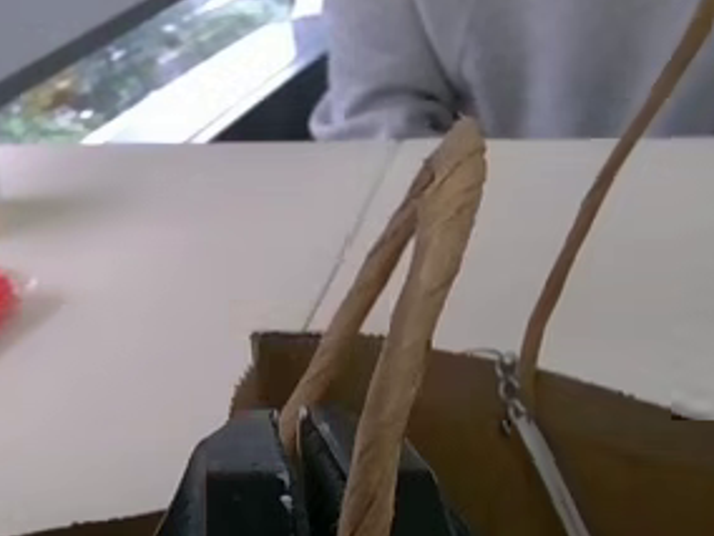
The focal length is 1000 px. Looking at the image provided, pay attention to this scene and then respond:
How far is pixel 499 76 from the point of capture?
2.771ft

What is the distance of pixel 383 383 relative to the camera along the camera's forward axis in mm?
68

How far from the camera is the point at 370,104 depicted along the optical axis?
867mm

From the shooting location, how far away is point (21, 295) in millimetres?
571

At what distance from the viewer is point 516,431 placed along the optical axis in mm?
220

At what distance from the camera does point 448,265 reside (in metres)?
0.070

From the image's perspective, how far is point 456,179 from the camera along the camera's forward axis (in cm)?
7.2

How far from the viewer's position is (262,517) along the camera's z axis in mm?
68

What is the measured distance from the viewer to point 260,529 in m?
0.067
